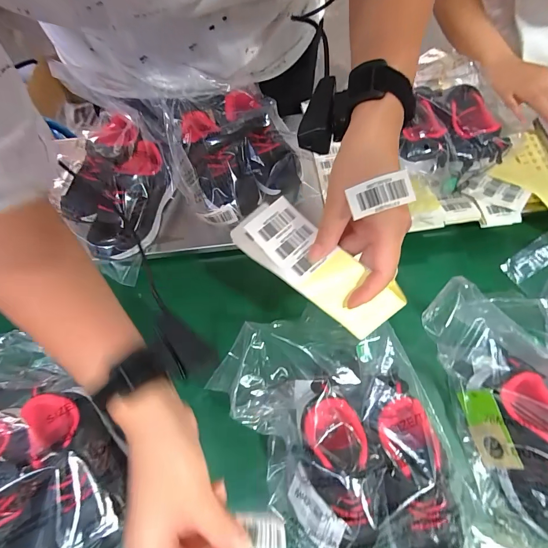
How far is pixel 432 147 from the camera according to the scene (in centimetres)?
43.3

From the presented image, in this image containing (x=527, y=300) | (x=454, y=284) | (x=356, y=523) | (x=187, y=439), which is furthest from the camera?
(x=527, y=300)

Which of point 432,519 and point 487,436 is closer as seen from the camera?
point 432,519

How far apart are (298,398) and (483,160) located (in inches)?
16.02

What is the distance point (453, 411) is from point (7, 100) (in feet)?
1.726

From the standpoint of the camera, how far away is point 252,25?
421 mm

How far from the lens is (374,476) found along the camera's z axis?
30.7cm

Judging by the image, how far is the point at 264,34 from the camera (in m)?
0.444

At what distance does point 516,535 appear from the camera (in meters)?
0.336

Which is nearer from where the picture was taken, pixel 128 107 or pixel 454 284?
pixel 454 284

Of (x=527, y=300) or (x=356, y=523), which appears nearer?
(x=356, y=523)

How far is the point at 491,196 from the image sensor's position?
47.0cm

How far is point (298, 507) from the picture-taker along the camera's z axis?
349 mm

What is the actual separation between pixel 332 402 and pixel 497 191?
381 millimetres

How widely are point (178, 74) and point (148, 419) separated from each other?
17.22 inches

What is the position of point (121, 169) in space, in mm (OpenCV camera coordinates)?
(-200, -138, 435)

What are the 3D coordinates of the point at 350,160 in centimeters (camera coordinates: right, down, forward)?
(6.0, -8.8, 25.9)

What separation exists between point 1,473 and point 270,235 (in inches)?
13.28

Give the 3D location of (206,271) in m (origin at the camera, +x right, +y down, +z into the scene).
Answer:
(-0.099, -0.004, 0.485)

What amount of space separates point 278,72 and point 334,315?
16.60 inches

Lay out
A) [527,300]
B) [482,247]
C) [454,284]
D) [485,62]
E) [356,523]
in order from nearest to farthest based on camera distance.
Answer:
1. [356,523]
2. [454,284]
3. [527,300]
4. [482,247]
5. [485,62]

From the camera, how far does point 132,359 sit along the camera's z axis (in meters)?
0.264

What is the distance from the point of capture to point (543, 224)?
0.456 meters
